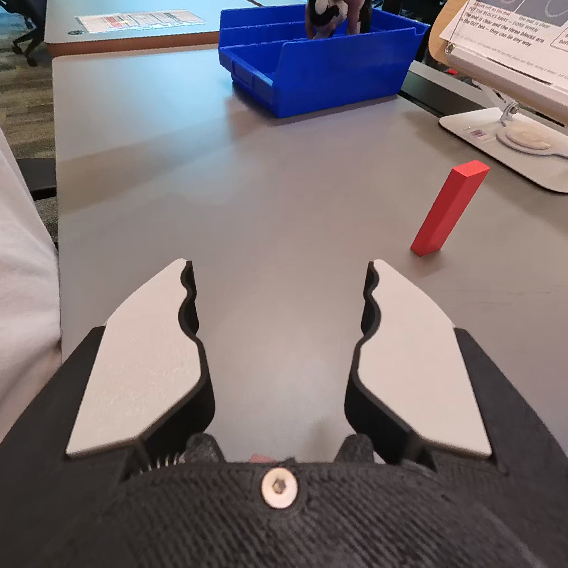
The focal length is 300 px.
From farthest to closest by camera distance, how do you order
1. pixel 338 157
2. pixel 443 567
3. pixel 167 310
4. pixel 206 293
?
pixel 338 157, pixel 206 293, pixel 167 310, pixel 443 567

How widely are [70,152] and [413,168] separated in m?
0.458

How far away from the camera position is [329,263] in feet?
0.961

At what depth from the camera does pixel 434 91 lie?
0.587 metres

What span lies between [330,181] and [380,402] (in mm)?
350

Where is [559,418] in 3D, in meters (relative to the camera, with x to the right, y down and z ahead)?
(0.190, 0.092, 0.214)

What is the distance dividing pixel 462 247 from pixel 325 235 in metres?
0.142

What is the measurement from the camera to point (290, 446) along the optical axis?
19.4cm

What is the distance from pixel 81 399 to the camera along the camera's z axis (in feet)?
0.223

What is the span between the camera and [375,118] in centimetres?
49.9

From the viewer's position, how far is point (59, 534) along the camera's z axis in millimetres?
45

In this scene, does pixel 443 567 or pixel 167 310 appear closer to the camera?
pixel 443 567

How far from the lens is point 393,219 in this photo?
34.0 cm

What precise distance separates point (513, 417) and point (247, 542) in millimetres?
59

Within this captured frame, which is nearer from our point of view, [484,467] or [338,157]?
[484,467]

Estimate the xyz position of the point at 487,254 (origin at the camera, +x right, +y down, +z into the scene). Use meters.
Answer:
(0.207, -0.031, 0.311)

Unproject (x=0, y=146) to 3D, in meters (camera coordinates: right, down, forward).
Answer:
(-0.226, -0.110, 0.235)

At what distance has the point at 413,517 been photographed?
0.157ft

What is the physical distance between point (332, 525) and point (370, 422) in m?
0.028

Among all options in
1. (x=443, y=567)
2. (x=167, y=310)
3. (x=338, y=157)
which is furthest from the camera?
(x=338, y=157)

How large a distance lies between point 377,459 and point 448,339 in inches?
4.33

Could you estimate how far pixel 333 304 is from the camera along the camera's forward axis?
26.4cm

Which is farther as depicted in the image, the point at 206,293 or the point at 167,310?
the point at 206,293
